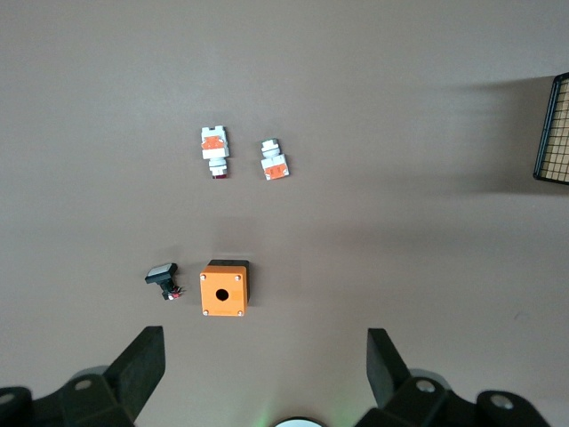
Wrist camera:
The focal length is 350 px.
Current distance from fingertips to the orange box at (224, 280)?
The fingertips are 16.3 in from the orange box at (224, 280).
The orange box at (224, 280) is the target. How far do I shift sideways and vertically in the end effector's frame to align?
In the gripper's own frame, pointing the fingers straight at the orange box at (224, 280) calls for a shift of 3.7 in to the left and 3.0 in down.
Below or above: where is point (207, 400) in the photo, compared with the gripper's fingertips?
Point (207, 400) appears below the gripper's fingertips in the photo.
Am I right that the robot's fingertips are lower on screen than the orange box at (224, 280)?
Yes.
